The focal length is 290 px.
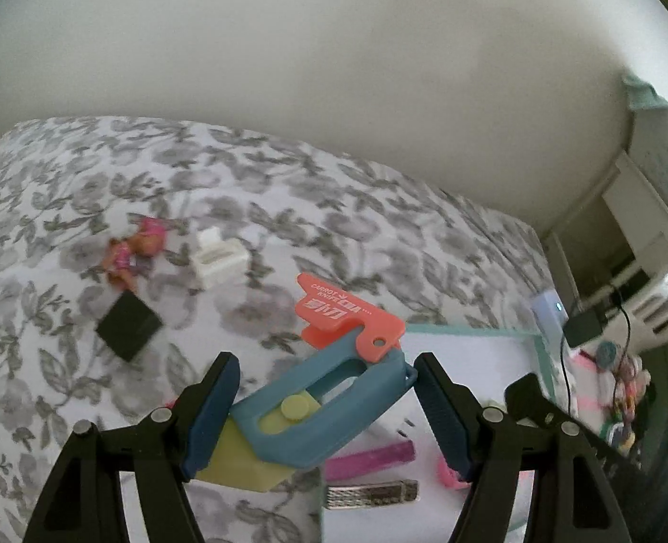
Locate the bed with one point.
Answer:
(63, 182)

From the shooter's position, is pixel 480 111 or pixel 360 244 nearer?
pixel 360 244

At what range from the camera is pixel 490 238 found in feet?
1.43

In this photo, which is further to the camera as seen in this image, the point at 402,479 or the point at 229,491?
the point at 402,479

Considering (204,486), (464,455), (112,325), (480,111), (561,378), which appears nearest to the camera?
(464,455)

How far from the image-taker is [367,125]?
1.446ft

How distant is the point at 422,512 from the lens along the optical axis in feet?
0.62

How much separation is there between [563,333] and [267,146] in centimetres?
52.9

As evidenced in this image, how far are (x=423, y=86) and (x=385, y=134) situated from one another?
108 millimetres

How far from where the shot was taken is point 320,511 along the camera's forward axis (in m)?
0.16

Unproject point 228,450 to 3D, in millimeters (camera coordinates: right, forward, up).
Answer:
(-37, 85, -64)

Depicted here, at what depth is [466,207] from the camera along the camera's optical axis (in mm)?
463

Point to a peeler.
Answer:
(325,401)

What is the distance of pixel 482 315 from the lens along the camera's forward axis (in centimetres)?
33.9

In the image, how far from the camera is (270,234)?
0.31 metres

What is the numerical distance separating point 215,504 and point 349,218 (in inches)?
13.31

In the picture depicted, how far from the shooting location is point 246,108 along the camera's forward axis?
42.1 centimetres

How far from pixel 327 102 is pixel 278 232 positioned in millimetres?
256

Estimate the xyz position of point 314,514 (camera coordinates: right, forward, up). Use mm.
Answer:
(-14, 177, -196)
